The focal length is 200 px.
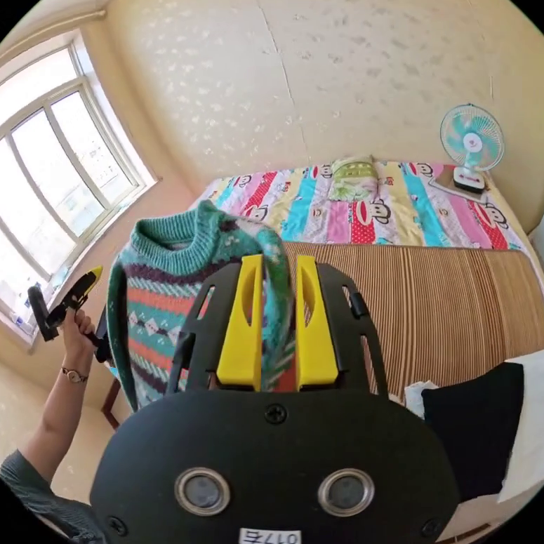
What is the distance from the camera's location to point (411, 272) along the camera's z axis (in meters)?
0.603

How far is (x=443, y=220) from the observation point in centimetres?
67.6

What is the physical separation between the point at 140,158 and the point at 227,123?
873 mm

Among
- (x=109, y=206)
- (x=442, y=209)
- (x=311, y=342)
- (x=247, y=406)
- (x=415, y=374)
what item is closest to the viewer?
(x=247, y=406)

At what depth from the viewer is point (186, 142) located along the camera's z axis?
142.6 cm

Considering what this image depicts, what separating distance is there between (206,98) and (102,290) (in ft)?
5.447

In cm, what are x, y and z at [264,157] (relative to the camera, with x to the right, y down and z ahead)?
(-6.3, -87.6, 136.2)

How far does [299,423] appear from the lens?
0.143ft

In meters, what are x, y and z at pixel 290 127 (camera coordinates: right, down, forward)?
(0.126, -0.977, 1.117)

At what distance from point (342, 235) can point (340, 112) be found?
2.736 feet

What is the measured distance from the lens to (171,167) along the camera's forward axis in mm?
1620

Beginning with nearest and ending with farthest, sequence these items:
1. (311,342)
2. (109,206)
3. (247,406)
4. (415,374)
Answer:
(247,406), (311,342), (415,374), (109,206)

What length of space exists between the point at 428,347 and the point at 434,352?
0.024 meters

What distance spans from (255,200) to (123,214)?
44.65 inches

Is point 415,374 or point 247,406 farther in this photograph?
point 415,374

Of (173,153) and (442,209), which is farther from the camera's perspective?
(173,153)

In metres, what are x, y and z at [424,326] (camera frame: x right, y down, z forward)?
(0.465, 0.173, 0.485)

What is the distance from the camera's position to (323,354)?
0.068m

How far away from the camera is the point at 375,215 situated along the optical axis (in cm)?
82.8

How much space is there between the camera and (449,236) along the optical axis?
24.31 inches

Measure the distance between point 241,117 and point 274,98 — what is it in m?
0.289

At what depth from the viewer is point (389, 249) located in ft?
2.275

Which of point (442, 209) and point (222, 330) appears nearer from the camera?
point (222, 330)
